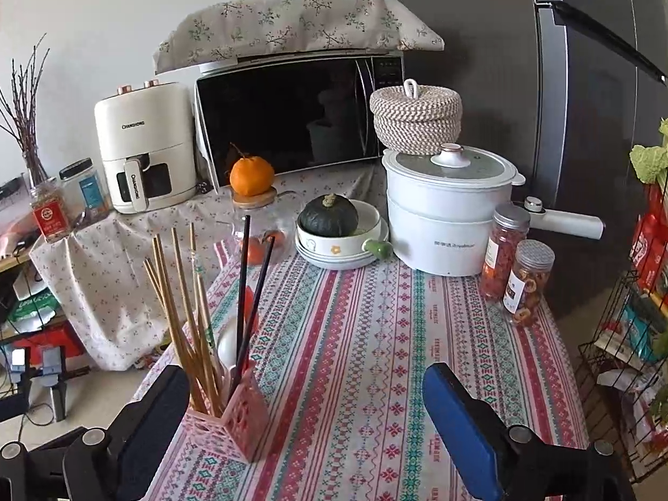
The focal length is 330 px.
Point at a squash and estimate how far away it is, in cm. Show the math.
Location: (330, 215)
Endpoints: (299, 215), (358, 215)
Size in pixels = 358 - 299 = 59 px
Physical size ≈ 10.2 cm
Depth = focal length × physical size / size in pixels = 330 × 10.2 / 59 = 57.1 cm
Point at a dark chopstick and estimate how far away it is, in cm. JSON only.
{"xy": [241, 369], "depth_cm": 29.4}
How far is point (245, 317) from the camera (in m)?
0.30
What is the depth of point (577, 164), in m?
0.47
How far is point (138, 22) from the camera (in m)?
0.62
